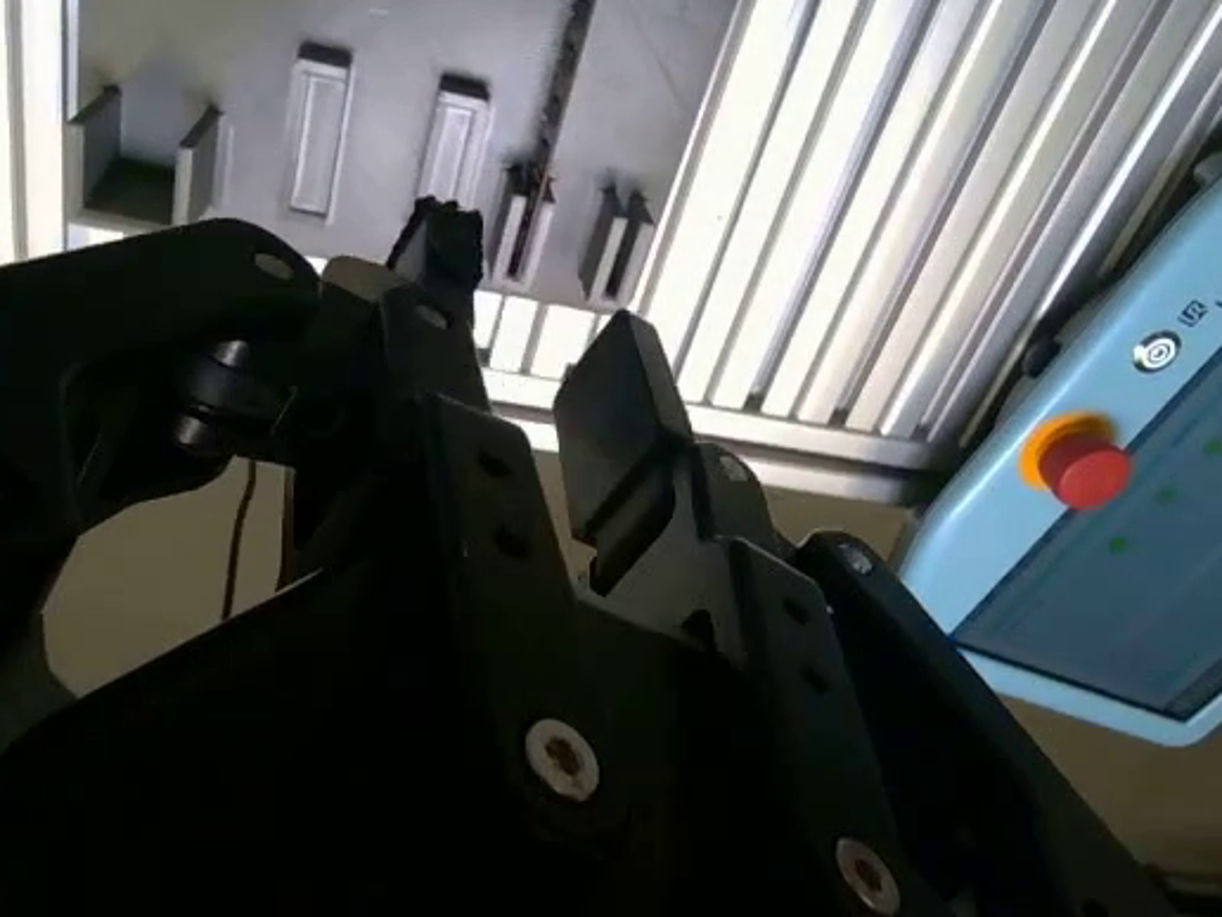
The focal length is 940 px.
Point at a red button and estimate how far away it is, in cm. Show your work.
Pixel: (1083, 467)
Opposite edges: (1058, 441), (1113, 497)
Apparent span = √((1113 − 1058)² + (497 − 441)²) = 78 px
Physical span ≈ 2.9 cm
Depth = focal length × physical span ÷ apparent span = 940 × 2.9 ÷ 78 = 34.9 cm
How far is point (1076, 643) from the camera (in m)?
0.43
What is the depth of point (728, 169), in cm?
34.3
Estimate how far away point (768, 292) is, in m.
0.37
